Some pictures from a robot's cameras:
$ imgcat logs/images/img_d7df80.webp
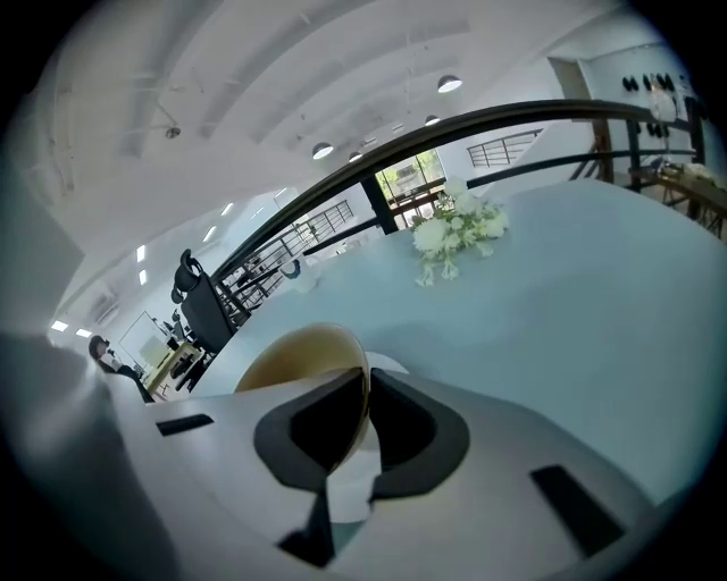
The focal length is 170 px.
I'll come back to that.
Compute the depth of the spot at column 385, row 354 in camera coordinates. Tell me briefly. It's roughly 7.0 in from the lens.
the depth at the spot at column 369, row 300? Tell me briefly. 11.0 in, roughly.
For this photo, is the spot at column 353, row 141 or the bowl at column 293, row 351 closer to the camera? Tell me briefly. The bowl at column 293, row 351 is nearer the lens.
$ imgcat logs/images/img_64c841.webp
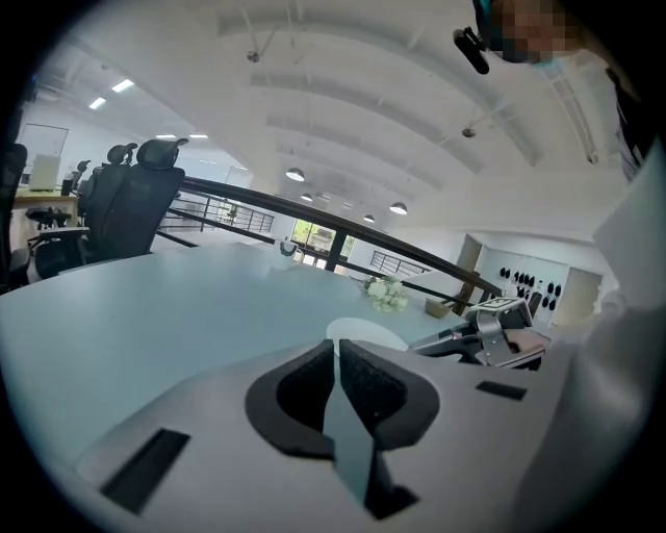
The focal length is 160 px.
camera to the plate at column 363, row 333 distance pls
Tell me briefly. The plate at column 363, row 333 sits about 11.2 in away.
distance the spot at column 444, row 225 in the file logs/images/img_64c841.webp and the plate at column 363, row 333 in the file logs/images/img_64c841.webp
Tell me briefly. 190.1 in or so.
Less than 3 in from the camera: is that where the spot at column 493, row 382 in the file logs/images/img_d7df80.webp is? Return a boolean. False
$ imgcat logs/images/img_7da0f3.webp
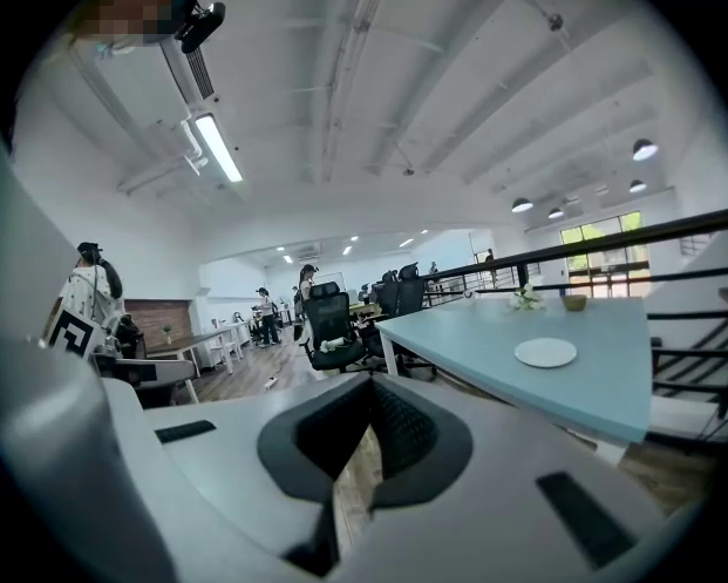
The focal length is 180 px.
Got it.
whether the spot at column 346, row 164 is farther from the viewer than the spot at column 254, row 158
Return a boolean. True
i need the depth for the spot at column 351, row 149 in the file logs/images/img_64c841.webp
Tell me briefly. That's 149.5 in.
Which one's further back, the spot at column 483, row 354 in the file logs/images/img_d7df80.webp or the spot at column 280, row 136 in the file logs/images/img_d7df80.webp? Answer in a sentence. The spot at column 280, row 136 in the file logs/images/img_d7df80.webp is the farther one.
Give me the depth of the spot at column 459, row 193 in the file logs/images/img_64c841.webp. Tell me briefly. The depth is 130.5 in.
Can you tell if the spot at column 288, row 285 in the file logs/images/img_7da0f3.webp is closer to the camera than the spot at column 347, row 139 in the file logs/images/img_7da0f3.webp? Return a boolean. False
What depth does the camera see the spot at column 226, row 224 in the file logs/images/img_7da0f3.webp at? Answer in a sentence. The spot at column 226, row 224 in the file logs/images/img_7da0f3.webp sits about 112.0 in away.
